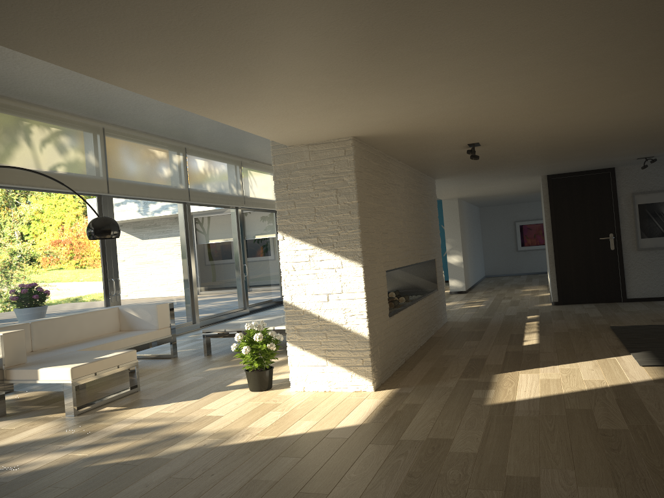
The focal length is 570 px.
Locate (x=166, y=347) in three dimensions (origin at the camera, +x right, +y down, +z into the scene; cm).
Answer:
(-221, 141, 766)

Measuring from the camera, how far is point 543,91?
3.51 m

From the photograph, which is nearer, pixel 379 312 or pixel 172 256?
pixel 379 312

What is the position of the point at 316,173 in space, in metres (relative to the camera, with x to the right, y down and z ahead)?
(-0.12, -0.53, 4.50)

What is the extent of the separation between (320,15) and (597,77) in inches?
77.0

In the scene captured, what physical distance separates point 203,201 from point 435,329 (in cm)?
475

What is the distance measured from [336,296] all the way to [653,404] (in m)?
2.22

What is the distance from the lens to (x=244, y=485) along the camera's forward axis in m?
2.78

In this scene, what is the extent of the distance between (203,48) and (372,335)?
272 cm

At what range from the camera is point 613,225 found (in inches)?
328

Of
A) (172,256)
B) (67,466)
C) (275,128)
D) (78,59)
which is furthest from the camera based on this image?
(172,256)

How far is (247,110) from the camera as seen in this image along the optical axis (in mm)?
3362

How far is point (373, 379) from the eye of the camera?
4.37 meters

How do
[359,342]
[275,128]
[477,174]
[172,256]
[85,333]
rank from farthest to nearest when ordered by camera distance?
[172,256] > [477,174] > [85,333] > [359,342] > [275,128]

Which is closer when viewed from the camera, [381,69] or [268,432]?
[381,69]

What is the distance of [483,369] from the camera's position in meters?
4.79

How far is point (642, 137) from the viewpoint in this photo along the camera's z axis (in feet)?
18.6

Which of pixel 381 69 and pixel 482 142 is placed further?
pixel 482 142

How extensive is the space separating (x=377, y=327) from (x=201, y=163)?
6.16m

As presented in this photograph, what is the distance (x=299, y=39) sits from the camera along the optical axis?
2312 millimetres

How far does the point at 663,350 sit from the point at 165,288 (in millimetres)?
6558

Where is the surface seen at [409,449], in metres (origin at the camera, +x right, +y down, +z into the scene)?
(0.41, 1.11, 3.07)

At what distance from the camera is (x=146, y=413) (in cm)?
430
